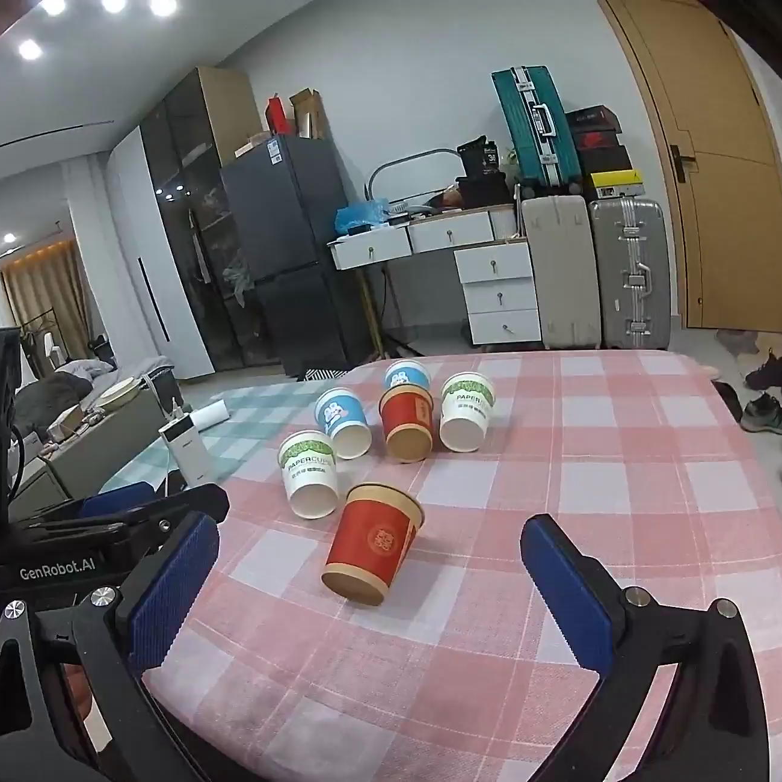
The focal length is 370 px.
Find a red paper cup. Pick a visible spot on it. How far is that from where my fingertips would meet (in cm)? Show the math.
Where the fingertips would meet: at (371, 518), depth ≈ 12.9 cm
Red paper cup: at (381, 522), depth ≈ 25.3 cm
Ahead = object depth − fingertip depth = 25.3 − 12.9 = 12.4 cm
Right of the fingertips ≈ 0.8 cm
Down from the fingertips ≈ 3.7 cm
Distance = √(ahead² + right² + down²) = √(12.4² + 0.8² + 3.7²) = 13.0 cm
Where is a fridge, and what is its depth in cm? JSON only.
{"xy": [284, 188], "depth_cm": 169.6}
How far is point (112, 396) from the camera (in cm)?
100.3
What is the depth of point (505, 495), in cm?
35.1
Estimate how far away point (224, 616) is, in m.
0.297
